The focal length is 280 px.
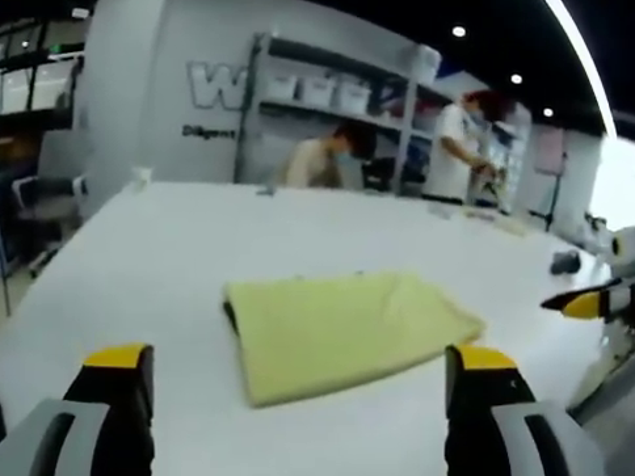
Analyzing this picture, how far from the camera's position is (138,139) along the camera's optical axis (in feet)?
6.383

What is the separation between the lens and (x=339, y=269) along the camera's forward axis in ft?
1.780

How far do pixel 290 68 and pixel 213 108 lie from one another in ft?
2.908

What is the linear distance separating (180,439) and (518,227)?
1.839 meters

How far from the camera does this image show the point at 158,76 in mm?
1982

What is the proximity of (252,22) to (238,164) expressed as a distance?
4.991 feet

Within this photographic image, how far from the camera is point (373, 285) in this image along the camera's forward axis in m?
0.489

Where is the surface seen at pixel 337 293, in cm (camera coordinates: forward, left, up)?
(44.4, -3.3, -8.9)

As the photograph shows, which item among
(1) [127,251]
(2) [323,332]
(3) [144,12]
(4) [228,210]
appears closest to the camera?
(2) [323,332]

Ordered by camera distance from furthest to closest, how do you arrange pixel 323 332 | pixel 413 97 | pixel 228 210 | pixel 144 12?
pixel 413 97 > pixel 144 12 > pixel 228 210 > pixel 323 332

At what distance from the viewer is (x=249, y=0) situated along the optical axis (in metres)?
2.008

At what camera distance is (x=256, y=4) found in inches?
80.77

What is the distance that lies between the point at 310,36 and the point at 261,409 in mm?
3183

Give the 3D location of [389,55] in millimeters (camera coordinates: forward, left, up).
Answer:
(2830, -921, 2226)

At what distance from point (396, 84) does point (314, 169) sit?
85.63 inches

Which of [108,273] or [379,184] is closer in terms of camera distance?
[108,273]

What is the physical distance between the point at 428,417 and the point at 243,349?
8.56 inches

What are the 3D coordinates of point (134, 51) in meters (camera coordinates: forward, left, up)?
(1.611, 1.555, 1.605)

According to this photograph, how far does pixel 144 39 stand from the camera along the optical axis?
1.611 meters

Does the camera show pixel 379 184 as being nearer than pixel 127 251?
No

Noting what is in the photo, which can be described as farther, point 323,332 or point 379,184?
point 379,184

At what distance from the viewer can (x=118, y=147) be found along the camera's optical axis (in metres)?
1.861

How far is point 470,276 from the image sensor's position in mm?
614
